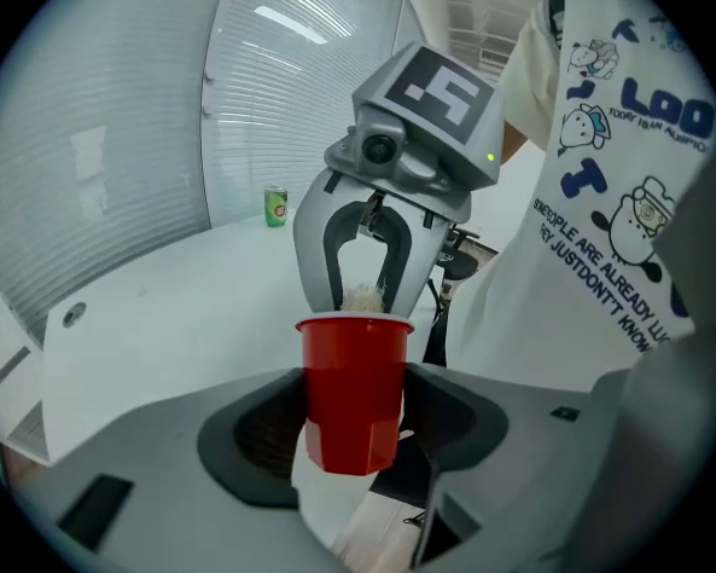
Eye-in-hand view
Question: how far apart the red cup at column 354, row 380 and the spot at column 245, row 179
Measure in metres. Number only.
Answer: 0.634

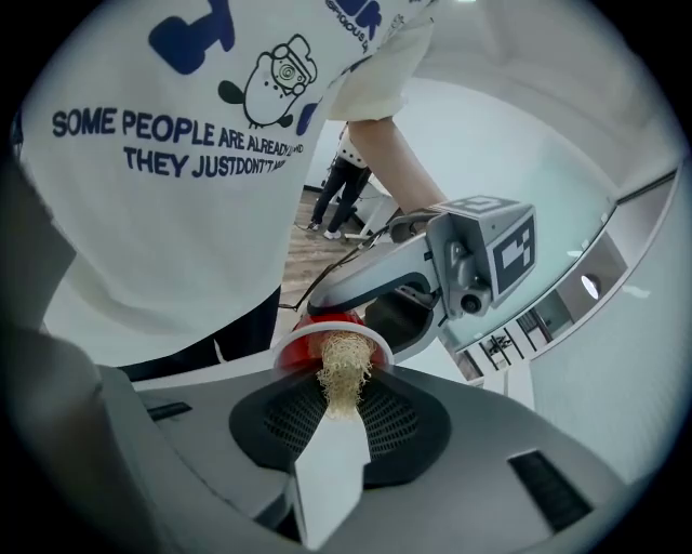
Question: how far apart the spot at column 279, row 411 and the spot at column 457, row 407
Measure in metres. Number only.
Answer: 0.073

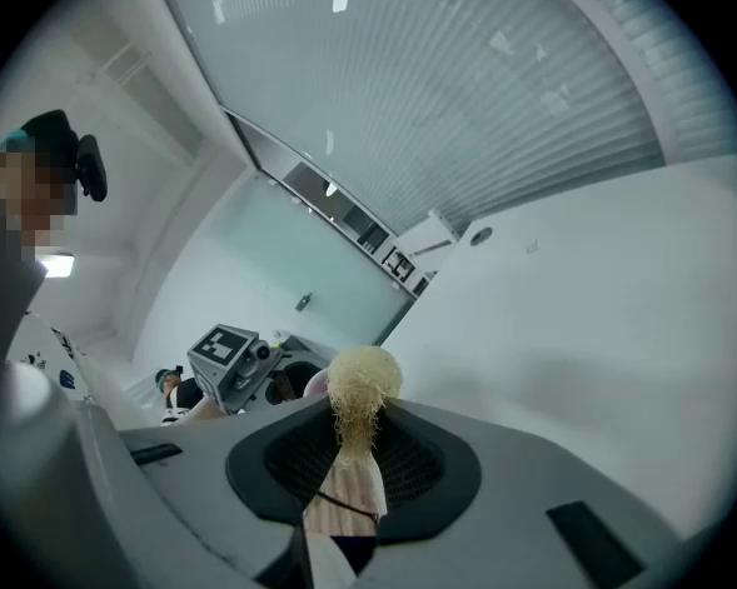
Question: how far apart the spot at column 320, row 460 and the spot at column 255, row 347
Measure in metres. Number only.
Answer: 0.170

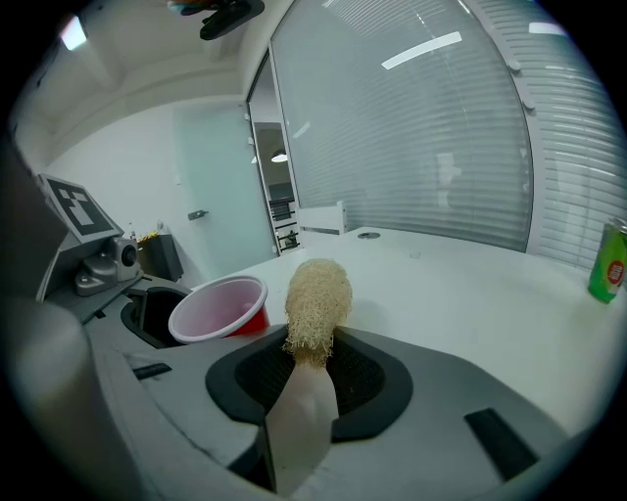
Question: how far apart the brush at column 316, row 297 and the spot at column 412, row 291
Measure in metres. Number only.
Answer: 0.150

